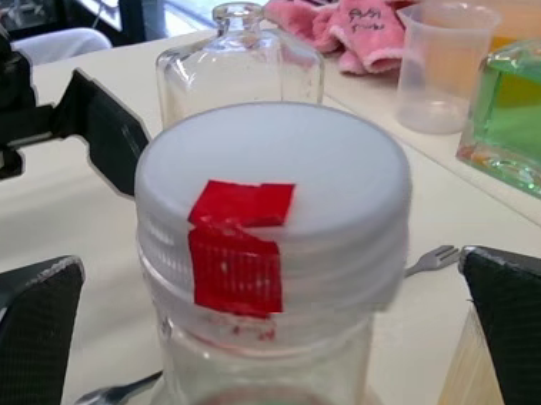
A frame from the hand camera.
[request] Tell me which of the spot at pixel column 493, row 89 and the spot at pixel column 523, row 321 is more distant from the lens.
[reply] The spot at pixel column 493, row 89
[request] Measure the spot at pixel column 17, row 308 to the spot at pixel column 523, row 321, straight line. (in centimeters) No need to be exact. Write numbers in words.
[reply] Seven centimetres
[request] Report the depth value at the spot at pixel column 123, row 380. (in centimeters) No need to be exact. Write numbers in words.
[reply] Twenty-seven centimetres
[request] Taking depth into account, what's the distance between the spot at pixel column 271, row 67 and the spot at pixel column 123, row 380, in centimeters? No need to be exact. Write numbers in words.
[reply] Nineteen centimetres
